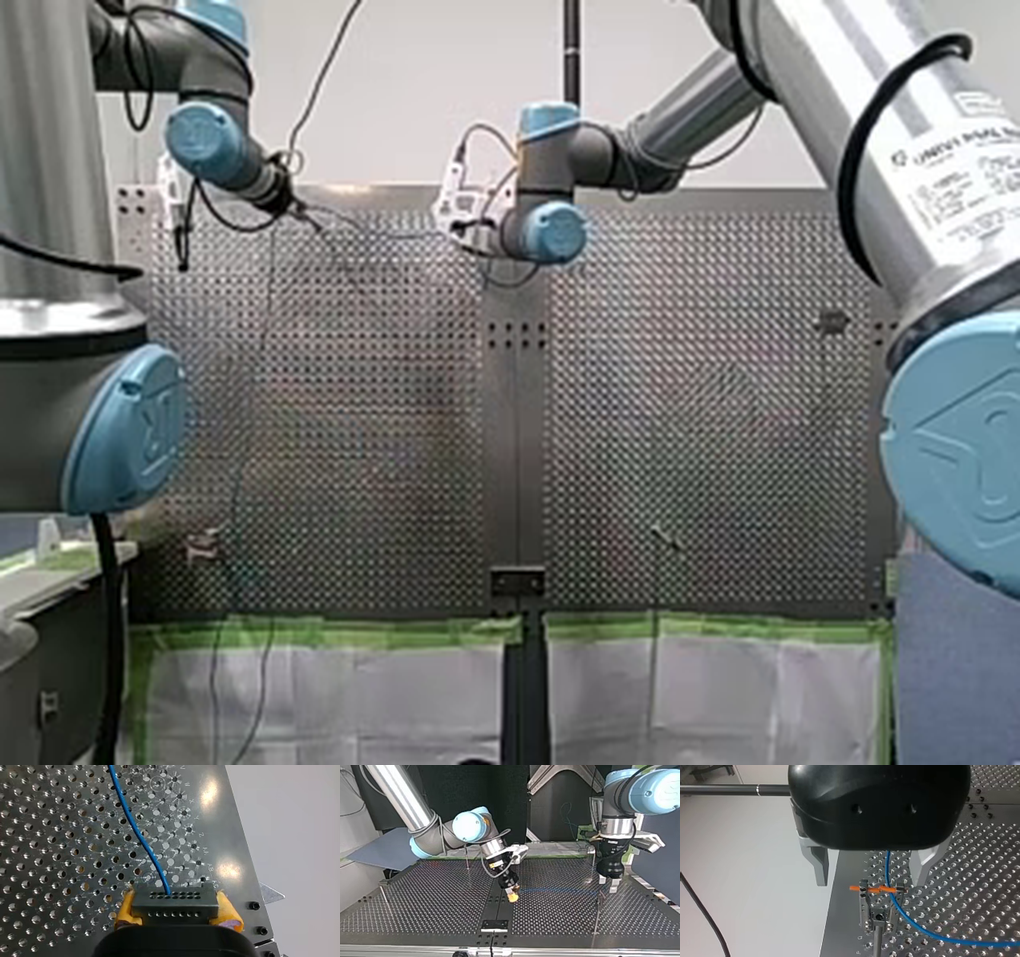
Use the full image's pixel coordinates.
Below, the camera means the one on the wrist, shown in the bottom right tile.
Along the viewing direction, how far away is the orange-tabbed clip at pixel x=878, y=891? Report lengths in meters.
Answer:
~0.178 metres.
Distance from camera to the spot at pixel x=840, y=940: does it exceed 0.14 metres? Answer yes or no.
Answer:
Yes.
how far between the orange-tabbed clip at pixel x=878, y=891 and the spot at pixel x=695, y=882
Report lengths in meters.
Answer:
~1.465 metres.
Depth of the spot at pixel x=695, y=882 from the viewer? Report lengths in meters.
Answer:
~1.343 metres.
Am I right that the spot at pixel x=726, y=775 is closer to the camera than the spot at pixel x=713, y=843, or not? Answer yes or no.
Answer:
No.
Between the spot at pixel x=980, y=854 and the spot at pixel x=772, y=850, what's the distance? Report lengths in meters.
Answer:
~1.285 metres.
